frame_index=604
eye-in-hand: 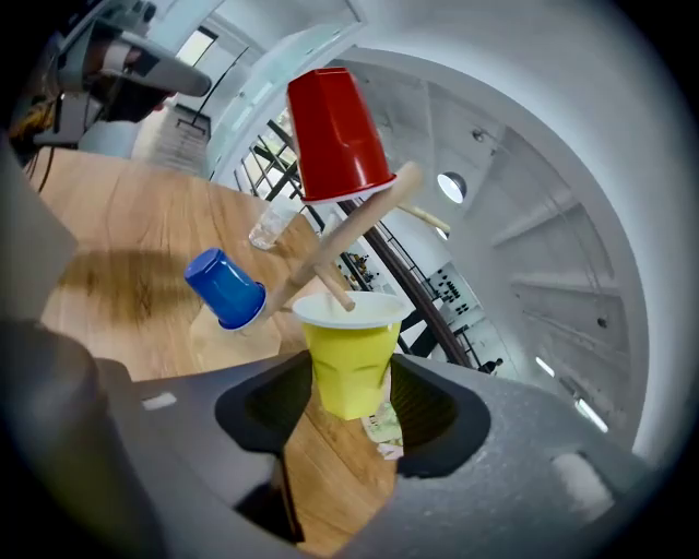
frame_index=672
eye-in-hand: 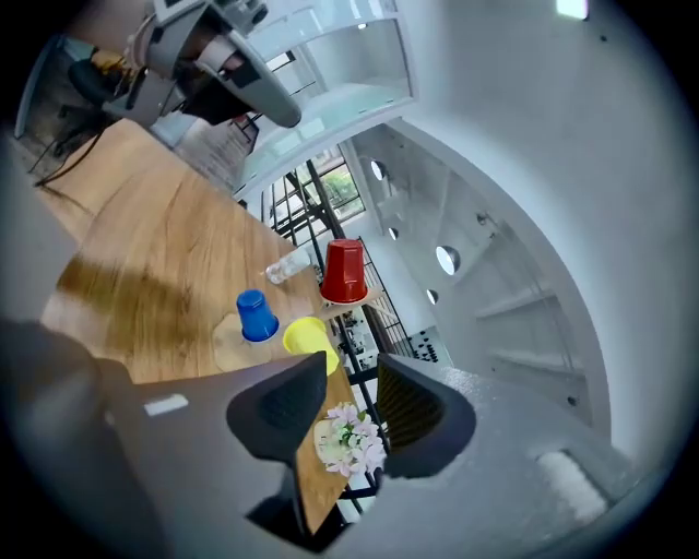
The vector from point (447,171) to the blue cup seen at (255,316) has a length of 3.92 m.
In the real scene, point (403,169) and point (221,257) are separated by 5.65 m, point to point.
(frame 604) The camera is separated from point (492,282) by 4.83 m.
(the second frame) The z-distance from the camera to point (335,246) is 0.21 m.
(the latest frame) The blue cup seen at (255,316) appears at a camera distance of 0.25 m.
